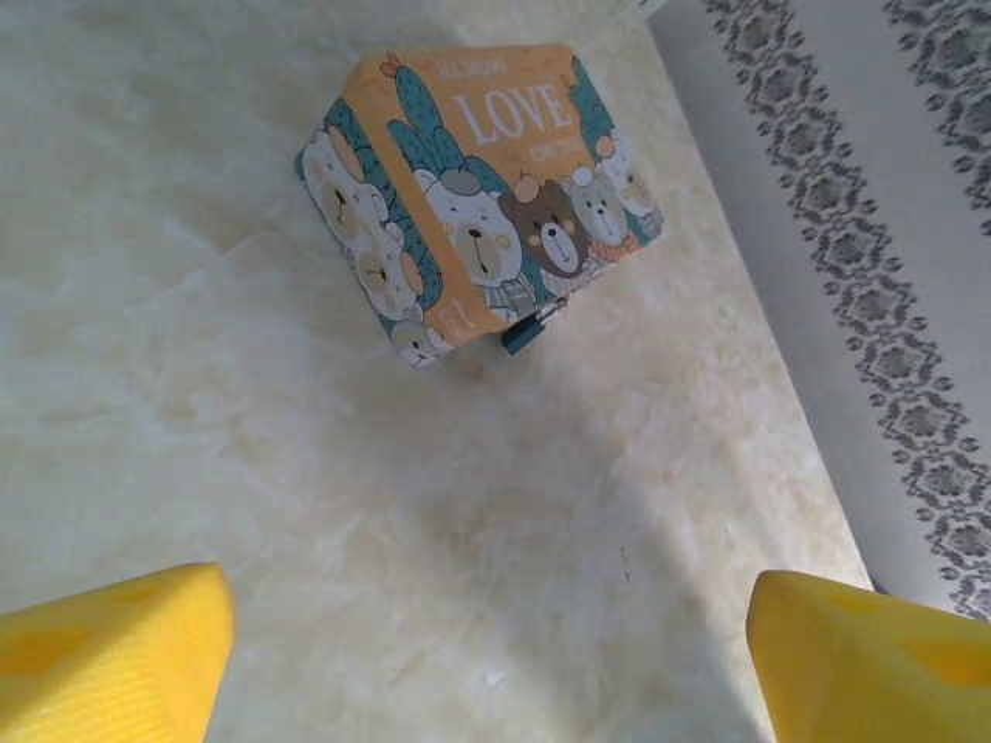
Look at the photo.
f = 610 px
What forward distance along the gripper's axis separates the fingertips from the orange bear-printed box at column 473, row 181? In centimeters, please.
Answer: About 21.3 cm, forward only.
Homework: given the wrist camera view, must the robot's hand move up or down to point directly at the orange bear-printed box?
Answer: That's a move up.
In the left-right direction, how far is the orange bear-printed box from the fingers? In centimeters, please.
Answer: Close to 0.8 cm to the left.
